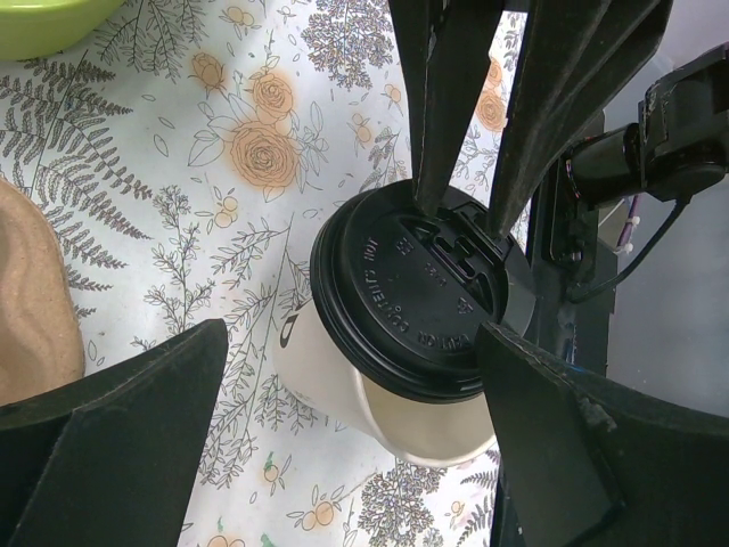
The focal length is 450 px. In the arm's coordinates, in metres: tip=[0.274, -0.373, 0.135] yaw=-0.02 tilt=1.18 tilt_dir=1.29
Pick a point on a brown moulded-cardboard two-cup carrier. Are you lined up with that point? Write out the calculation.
Brown moulded-cardboard two-cup carrier: pixel (41, 358)
Where the gripper would land if lowered straight down: (351, 331)
Error right in the image: about -0.088 m
Error up in the image: about -0.010 m
Image right, in the arm's axes = (cos(yaw), sin(yaw)) = (cos(-0.02), sin(-0.02)) = (1.000, -0.020)
Image up, in the arm's axes = (-sin(yaw), cos(yaw)) = (0.020, 1.000)
Move = error right * image right + error up * image up = -0.088 * (1.000, -0.020) + (-0.010) * (0.020, 1.000) = (-0.088, -0.008) m
Goal = tip + move = (0.274, -0.373) + (-0.088, -0.008) = (0.186, -0.381) m
Length of the move = sqrt((-0.088)^2 + (-0.008)^2) = 0.088 m
Lined up (within 0.02 m)? 0.088 >= 0.02, so no
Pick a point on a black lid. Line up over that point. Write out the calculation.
Black lid: pixel (406, 282)
Where the gripper would land if lowered straight down: (351, 331)
Error right in the image: about 0.018 m
Error up in the image: about 0.018 m
Image right, in the arm's axes = (cos(yaw), sin(yaw)) = (cos(-0.02), sin(-0.02)) = (1.000, -0.020)
Image up, in the arm's axes = (-sin(yaw), cos(yaw)) = (0.020, 1.000)
Move = error right * image right + error up * image up = 0.018 * (1.000, -0.020) + 0.018 * (0.020, 1.000) = (0.018, 0.018) m
Goal = tip + move = (0.274, -0.373) + (0.018, 0.018) = (0.292, -0.355) m
Length of the move = sqrt(0.018^2 + 0.018^2) = 0.025 m
Lined up to begin with (within 0.02 m)? 0.025 >= 0.02, so no
